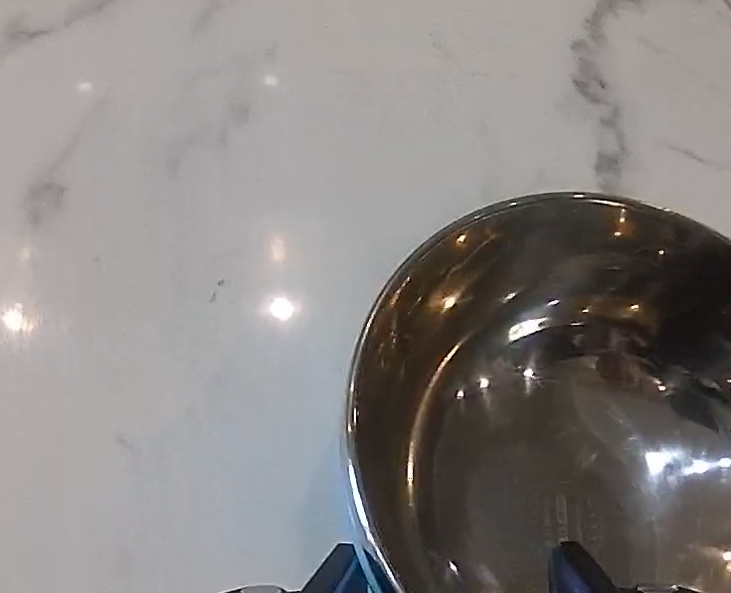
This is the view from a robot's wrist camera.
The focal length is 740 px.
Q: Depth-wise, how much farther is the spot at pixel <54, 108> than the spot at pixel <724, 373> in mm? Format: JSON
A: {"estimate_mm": 99}
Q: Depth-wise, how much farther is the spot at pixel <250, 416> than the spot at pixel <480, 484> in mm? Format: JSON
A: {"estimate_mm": 52}
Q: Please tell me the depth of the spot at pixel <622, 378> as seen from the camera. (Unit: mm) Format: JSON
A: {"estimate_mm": 174}
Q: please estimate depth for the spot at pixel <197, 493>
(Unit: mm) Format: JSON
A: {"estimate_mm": 192}
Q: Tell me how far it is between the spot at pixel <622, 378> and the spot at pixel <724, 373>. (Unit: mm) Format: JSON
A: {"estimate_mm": 28}
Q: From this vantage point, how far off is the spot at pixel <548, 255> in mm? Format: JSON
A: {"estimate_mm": 169}
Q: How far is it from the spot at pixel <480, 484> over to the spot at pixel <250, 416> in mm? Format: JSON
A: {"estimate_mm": 78}
